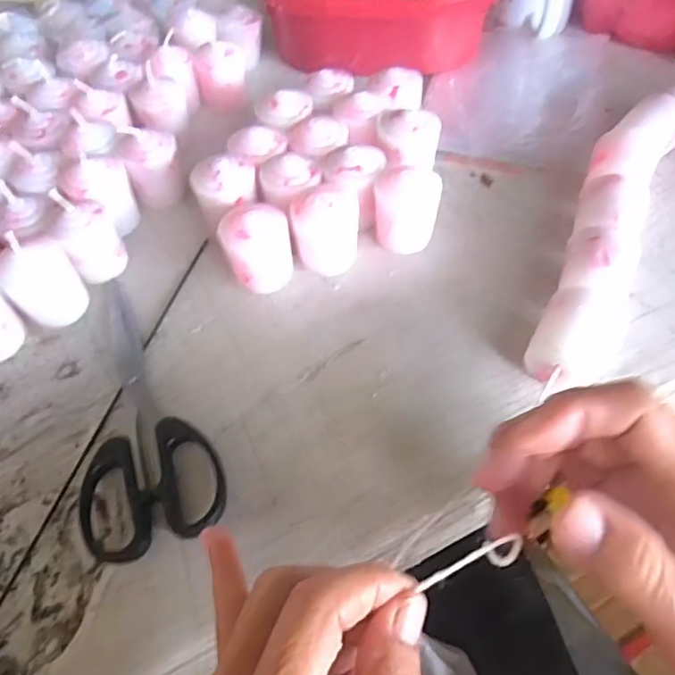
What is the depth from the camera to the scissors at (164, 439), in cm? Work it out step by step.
Opposite edges: (122, 286), (90, 553)
True span across the view ≈ 14.3 cm
Span in pixels = √((122 - 90)² + (553 - 286)²) = 269 px
Focal length ≈ 590 px
Depth = focal length · true span / span in pixels = 590 · 14.3 / 269 = 31.4 cm
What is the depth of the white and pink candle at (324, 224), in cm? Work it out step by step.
Opposite edges: (328, 183), (328, 277)
True span across the view ≈ 5.6 cm
Span in pixels = 277 - 183 = 94 px
Depth = focal length · true span / span in pixels = 590 · 5.6 / 94 = 35.1 cm
